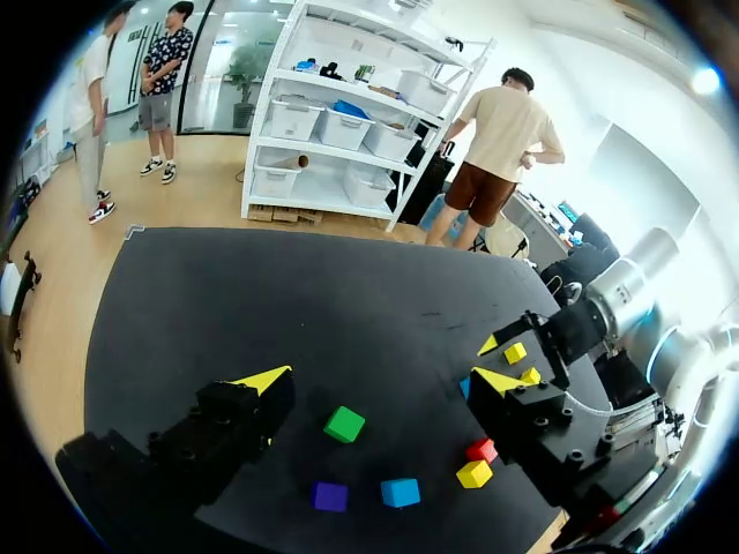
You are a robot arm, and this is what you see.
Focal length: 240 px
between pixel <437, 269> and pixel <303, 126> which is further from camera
pixel <303, 126>
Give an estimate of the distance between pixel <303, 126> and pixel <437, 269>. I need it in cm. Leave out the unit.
117.7
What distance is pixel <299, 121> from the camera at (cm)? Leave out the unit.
108.1
